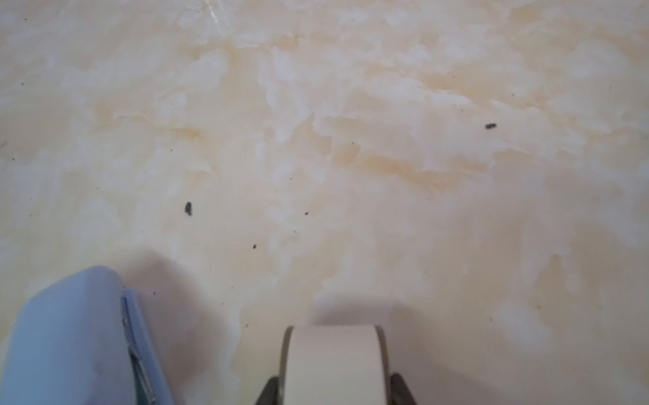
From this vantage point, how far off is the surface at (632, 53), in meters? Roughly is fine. 0.15 m
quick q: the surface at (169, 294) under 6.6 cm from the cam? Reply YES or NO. NO
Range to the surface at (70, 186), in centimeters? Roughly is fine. 16 cm
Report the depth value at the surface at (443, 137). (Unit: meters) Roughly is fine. 0.14 m
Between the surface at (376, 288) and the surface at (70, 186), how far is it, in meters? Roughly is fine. 0.15 m
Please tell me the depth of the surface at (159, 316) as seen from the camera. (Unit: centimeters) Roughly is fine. 12 cm
